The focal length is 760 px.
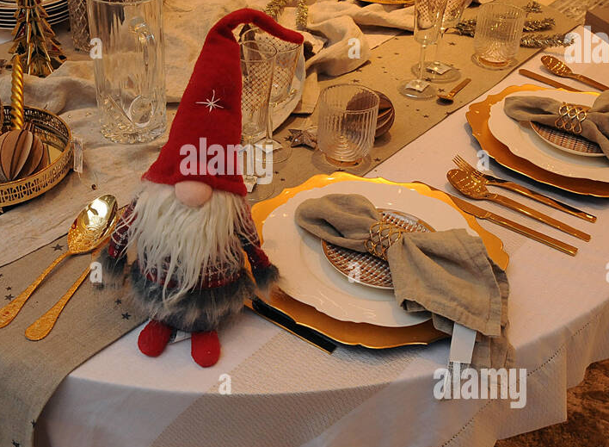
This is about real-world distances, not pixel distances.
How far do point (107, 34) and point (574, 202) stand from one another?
74 centimetres

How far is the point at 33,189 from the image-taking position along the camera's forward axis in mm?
1051

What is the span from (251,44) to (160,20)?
0.53 ft

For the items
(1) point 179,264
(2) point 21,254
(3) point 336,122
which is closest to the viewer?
(1) point 179,264

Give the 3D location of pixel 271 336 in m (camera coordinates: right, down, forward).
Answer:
(-0.04, 0.13, 0.90)

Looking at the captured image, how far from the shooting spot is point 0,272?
937 millimetres

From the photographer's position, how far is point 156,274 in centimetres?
83

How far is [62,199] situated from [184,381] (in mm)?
386

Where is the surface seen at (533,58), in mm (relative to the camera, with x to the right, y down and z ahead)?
(454, -331, 1564)

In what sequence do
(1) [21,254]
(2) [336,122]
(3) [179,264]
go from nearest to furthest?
(3) [179,264], (1) [21,254], (2) [336,122]

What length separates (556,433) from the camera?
5.88 ft

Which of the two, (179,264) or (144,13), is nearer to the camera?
(179,264)

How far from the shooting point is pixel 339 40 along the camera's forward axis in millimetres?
1479

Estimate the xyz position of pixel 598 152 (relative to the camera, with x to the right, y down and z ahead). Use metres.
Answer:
(0.44, -0.11, 1.20)

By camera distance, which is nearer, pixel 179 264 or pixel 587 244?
pixel 179 264

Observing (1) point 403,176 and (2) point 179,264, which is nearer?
(2) point 179,264

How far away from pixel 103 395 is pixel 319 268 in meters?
0.31

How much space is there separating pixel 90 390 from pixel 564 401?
583 millimetres

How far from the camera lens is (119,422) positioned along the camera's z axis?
33.0 inches

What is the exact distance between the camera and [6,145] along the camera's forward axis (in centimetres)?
103

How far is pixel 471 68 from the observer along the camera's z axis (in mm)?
1511

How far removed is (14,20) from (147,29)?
553mm

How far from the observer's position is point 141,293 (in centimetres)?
85
